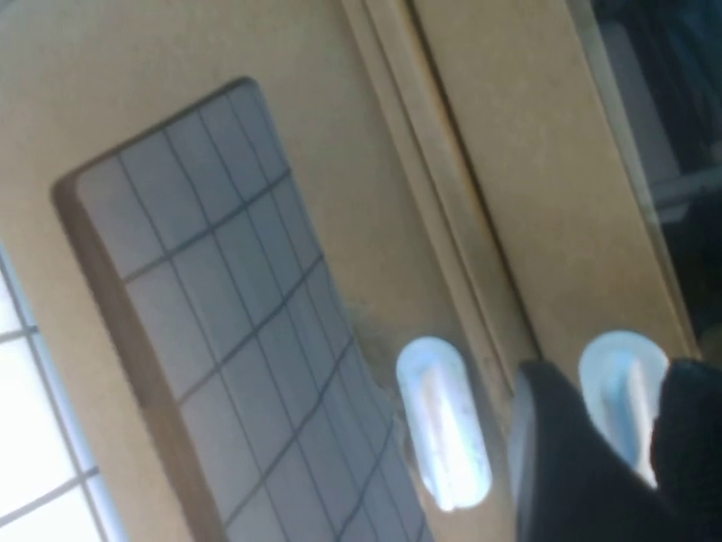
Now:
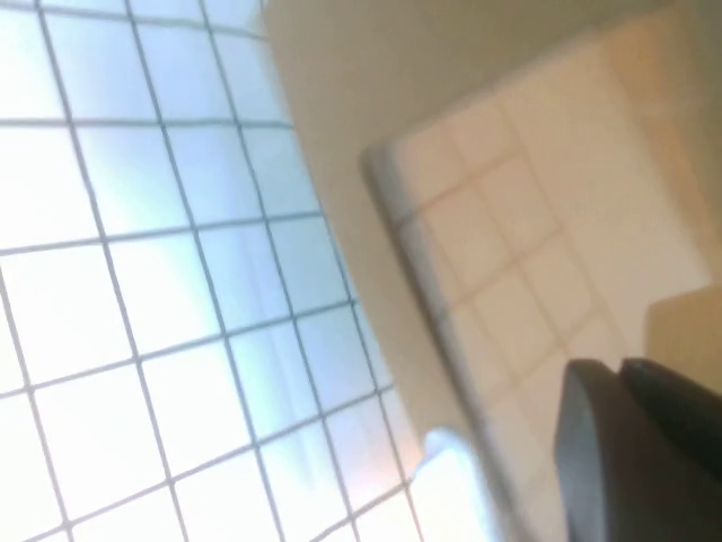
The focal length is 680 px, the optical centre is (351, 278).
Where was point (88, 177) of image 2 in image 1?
out of view
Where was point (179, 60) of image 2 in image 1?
out of view
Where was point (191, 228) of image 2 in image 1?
out of view
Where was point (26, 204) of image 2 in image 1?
out of view
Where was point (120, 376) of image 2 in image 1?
out of view
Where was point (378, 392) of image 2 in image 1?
out of view
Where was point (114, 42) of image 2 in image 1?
out of view
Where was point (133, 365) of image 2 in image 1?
out of view
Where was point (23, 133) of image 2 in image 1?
out of view
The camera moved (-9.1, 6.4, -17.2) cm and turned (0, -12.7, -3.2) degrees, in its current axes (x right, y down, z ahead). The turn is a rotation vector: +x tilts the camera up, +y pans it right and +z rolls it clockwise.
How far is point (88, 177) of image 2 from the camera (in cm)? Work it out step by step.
Same point in image 1: out of view, so can't triangulate
Depth ≈ 27.9 cm
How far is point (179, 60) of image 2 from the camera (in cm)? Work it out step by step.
Same point in image 1: out of view, so can't triangulate
Depth ≈ 32.0 cm
